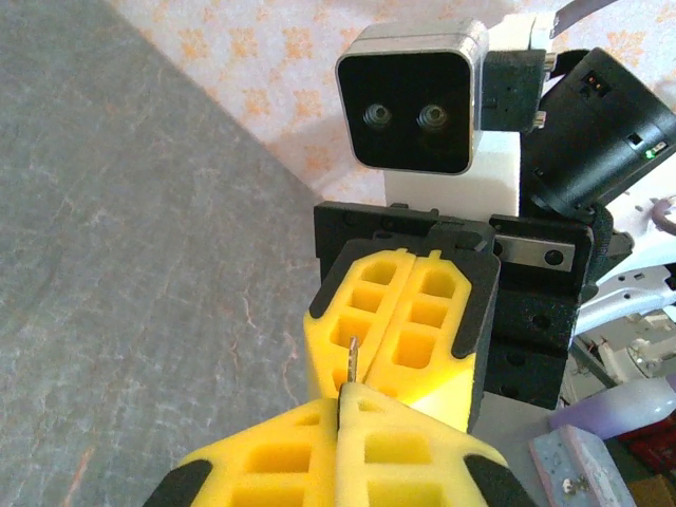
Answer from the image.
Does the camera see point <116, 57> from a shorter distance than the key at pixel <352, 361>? No
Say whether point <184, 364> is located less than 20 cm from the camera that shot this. No
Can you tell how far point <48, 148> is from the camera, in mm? About 427 mm
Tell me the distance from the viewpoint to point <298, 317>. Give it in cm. About 52.7 cm
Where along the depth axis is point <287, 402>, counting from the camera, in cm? About 43.7 cm
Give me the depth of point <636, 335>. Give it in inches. About 48.5 in
